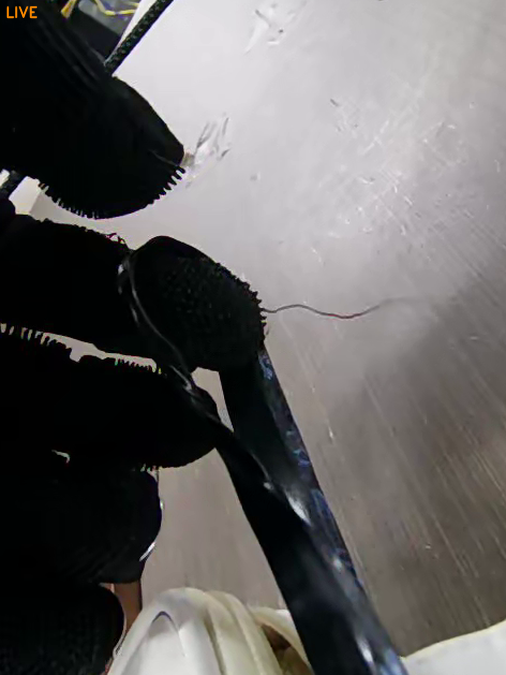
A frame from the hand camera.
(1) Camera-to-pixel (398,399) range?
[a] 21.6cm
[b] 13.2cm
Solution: [a] 21.6cm
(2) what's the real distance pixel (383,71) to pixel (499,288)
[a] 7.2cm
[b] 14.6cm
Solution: [b] 14.6cm
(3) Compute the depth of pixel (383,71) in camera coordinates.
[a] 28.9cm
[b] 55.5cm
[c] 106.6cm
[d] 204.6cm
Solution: [a] 28.9cm
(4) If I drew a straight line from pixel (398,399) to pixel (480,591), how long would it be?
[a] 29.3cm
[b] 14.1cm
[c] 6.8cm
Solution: [c] 6.8cm
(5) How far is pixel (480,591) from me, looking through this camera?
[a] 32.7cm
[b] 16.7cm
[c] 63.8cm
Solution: [b] 16.7cm
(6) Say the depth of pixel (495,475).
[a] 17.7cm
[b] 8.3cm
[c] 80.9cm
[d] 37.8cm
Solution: [a] 17.7cm
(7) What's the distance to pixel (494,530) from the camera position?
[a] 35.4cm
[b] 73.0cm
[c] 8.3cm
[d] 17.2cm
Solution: [d] 17.2cm
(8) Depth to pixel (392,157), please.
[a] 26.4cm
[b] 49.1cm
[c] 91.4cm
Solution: [a] 26.4cm
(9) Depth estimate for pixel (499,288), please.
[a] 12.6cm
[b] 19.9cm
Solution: [b] 19.9cm
